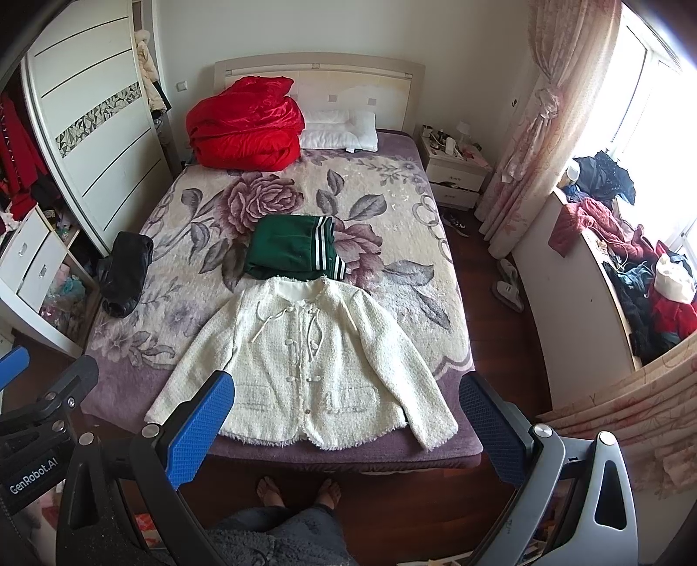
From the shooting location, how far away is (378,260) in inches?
45.15

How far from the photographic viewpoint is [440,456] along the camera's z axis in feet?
2.391

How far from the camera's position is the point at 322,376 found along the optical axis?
85.7 cm

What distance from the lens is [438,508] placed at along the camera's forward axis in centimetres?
99.7

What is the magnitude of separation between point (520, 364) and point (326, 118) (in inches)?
84.07

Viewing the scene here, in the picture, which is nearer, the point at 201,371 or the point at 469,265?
the point at 201,371

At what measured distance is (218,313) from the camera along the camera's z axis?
0.933m

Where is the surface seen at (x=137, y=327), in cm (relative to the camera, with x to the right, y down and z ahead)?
(-90.3, 12.9, 86.6)

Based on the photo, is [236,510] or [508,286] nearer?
[236,510]

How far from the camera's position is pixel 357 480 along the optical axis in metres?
1.091

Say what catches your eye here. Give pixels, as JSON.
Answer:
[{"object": "clothes-covered counter", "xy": [619, 279]}]

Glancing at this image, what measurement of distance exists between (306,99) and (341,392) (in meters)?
1.939

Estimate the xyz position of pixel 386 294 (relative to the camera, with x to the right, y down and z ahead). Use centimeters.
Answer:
(14.3, -1.1, 105.7)

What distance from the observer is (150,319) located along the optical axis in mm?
892

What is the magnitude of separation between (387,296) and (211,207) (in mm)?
1044

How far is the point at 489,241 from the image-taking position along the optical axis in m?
2.015

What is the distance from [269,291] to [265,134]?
949mm

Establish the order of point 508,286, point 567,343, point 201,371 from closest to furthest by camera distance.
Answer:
1. point 201,371
2. point 567,343
3. point 508,286
